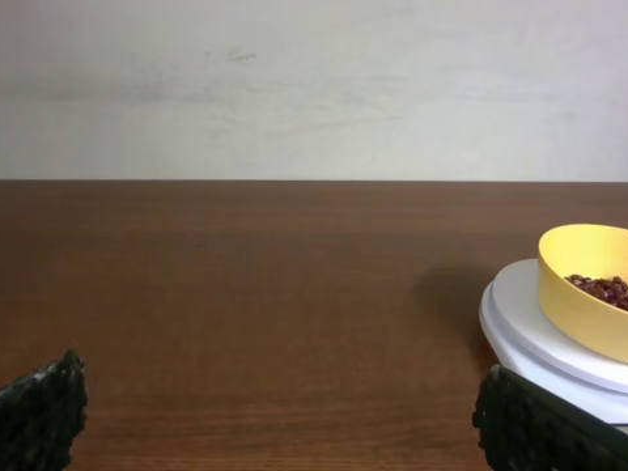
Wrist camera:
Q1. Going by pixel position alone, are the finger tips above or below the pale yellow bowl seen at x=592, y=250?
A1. below

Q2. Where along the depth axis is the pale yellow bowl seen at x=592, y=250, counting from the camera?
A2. 33.8 cm

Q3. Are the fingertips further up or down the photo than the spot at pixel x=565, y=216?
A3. down

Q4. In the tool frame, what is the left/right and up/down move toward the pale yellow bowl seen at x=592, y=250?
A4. right 24.4 cm, down 8.7 cm

